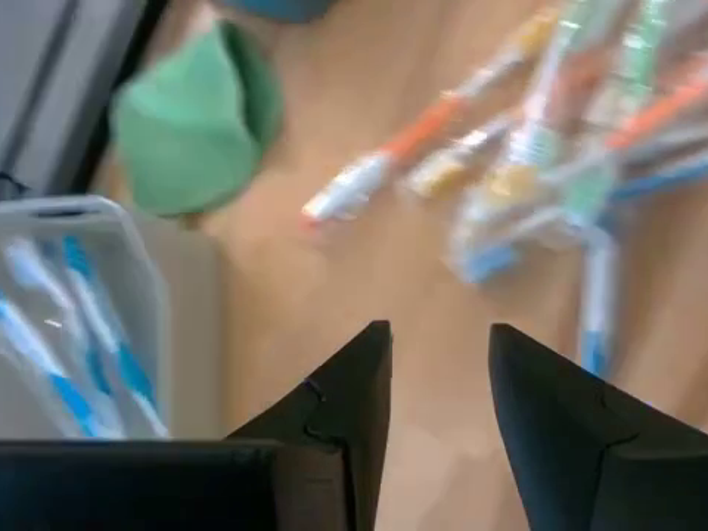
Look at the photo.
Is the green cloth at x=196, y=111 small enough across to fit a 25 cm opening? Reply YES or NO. YES.
